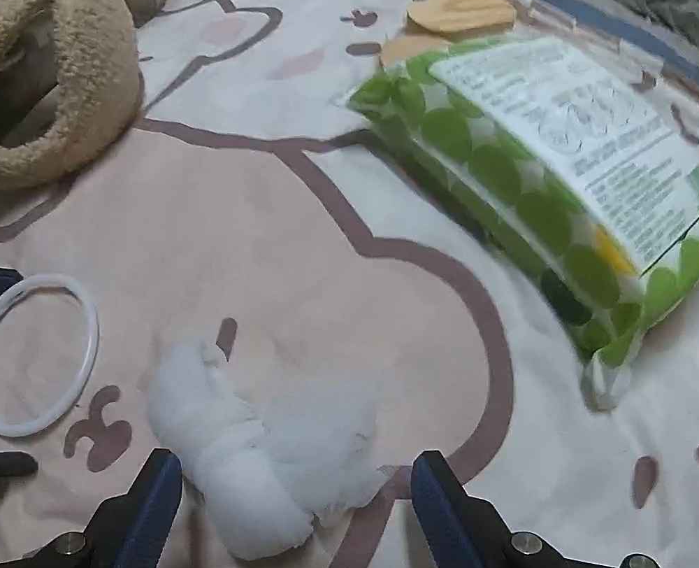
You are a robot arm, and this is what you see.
### Depth reading at the surface at (639, 476)?
The scene depth at the surface at (639, 476) is 13.0 centimeters.

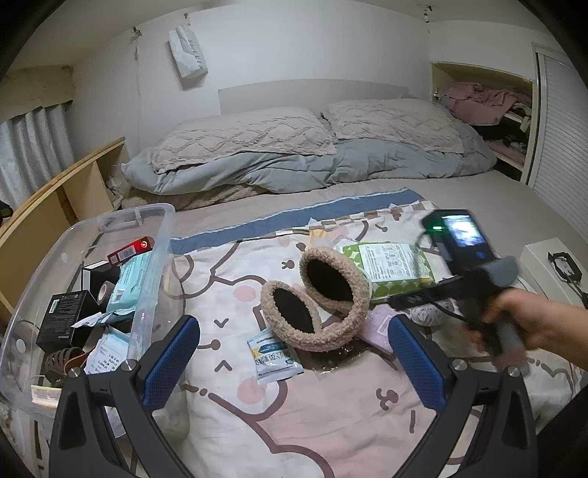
### Depth reading at the surface at (186, 304)?
The scene depth at the surface at (186, 304) is 42.8 centimeters.

